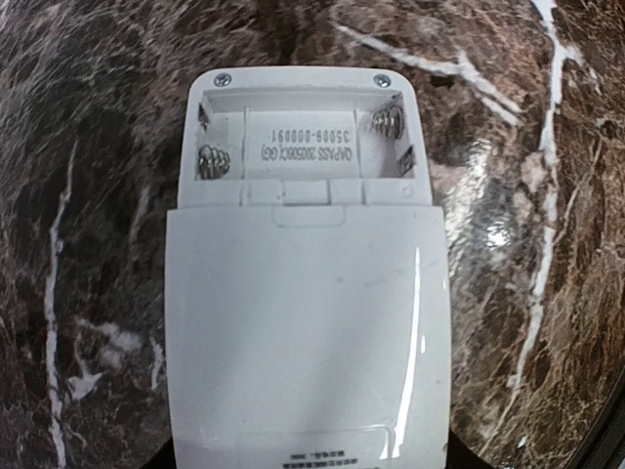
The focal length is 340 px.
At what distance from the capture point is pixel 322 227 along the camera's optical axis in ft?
0.201

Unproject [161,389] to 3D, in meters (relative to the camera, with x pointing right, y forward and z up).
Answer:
(-0.047, 0.095, -0.050)

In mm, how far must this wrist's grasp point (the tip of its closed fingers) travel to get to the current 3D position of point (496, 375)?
64

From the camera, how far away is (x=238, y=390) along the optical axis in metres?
0.055

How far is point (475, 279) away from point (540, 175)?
0.148ft

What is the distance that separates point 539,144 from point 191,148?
112mm

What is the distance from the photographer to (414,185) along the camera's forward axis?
0.217ft

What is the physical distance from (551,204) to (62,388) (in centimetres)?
19.2

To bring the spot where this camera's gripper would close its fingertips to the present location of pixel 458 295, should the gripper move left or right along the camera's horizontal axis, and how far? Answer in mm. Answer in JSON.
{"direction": "right", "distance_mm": 45}

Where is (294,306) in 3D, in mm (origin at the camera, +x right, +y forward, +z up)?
(-2, 58, -12)

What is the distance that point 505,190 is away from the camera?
0.313 feet

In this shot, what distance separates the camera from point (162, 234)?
9.5 cm

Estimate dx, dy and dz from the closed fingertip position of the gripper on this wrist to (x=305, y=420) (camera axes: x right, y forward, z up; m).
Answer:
(-0.002, -0.038, 0.021)

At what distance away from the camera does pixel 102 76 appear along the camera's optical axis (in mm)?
95

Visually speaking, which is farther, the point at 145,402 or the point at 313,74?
the point at 145,402

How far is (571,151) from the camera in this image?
0.095 metres

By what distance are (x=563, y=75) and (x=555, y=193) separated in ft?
0.169

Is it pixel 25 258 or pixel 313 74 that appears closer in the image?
pixel 313 74

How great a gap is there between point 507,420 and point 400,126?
4.34 inches

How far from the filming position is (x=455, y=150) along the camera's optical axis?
0.095 metres

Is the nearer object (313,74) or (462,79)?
(313,74)

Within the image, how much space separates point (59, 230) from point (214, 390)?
8.5 centimetres

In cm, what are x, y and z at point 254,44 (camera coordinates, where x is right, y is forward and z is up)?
(-1.6, 9.5, 6.1)

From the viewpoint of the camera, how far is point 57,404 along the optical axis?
0.095 metres
